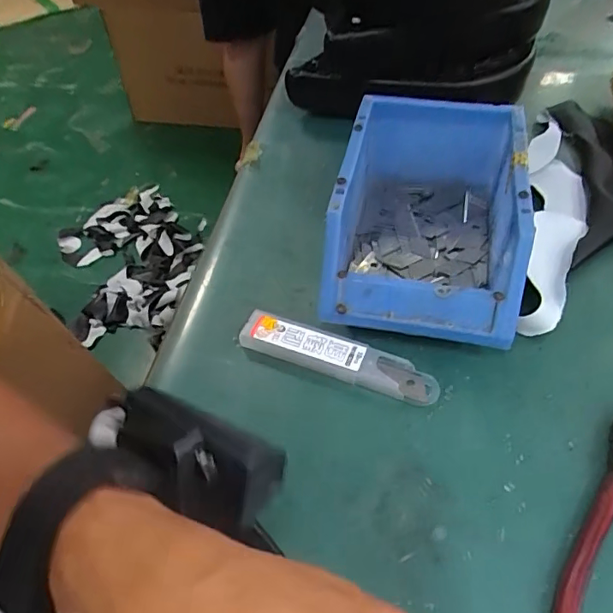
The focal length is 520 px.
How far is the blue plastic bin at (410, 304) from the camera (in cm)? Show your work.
Edge pixels: (426, 101), (426, 337)
True size ≈ 16.4 cm
Size in pixels = 337 − 101 = 236 px
Distance = focal length × true size / size in pixels = 520 × 16.4 / 236 = 36.1 cm
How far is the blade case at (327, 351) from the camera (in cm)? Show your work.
Edge pixels: (242, 326), (440, 392)
True size ≈ 13.2 cm
Size in pixels = √((440 − 242)² + (392 − 326)²) = 209 px
Distance = focal length × true size / size in pixels = 520 × 13.2 / 209 = 32.8 cm
